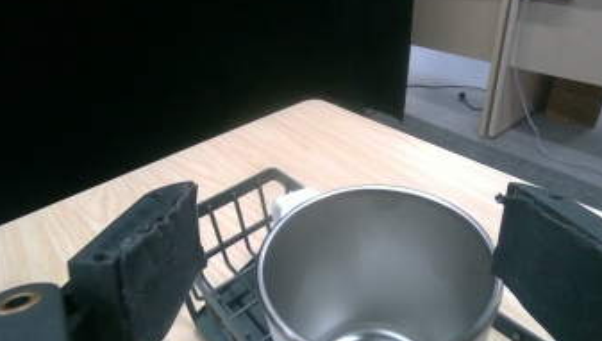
Can the camera see the cup right now?
Yep.
What distance is the wooden desk leg from the camera at? Don't guess: give N/A if it isn't shown.
Approximately 1.46m.
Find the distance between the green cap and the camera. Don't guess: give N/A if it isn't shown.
N/A
